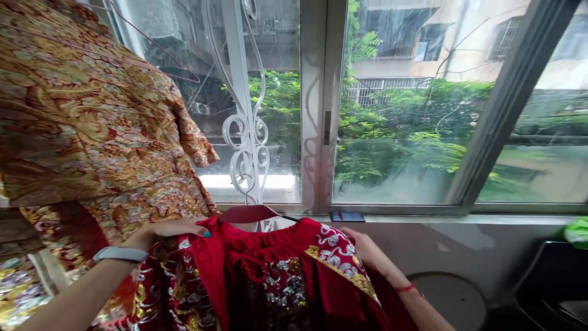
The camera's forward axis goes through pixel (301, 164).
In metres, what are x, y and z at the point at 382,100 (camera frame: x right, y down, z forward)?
(2.922, -3.066, 5.333)

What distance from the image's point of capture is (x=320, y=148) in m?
0.672

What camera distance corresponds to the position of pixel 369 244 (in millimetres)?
324

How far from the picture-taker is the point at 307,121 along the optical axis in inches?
24.66

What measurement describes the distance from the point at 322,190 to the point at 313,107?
0.522 m

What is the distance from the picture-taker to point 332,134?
0.648 m

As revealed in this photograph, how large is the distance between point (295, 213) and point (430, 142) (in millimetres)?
2027

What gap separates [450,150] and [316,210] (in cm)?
215.7

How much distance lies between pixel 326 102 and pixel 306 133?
0.595 ft

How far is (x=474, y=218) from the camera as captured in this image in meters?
0.815

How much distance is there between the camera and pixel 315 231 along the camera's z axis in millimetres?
292

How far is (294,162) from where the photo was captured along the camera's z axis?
729 mm

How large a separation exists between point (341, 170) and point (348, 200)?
1.868 meters

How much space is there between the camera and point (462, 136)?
2.491 metres

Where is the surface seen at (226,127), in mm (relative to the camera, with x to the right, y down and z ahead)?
(-131, -84, 254)

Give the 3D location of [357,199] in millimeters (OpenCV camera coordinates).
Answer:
(301, 254, 798)

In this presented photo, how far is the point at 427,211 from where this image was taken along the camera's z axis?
821 millimetres
